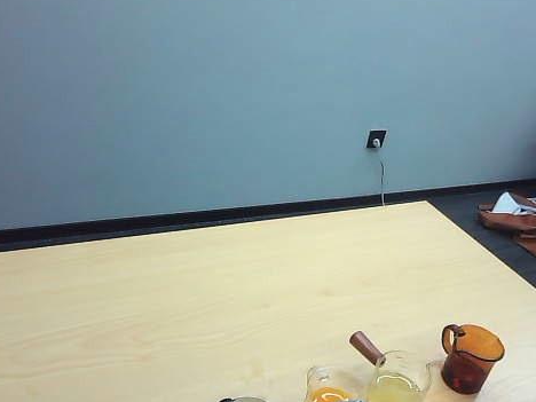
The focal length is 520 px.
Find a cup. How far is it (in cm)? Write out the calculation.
Location: (472, 347)
Endpoints: (473, 324), (473, 393)
Span in the image = 393 - 324 = 69 px
Actual span ≈ 8.0 cm
Depth = focal length · actual span / span in the image = 520 · 8.0 / 69 = 60.3 cm
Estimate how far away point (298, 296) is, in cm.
70.4
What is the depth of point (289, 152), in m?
2.21
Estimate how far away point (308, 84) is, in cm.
205.3
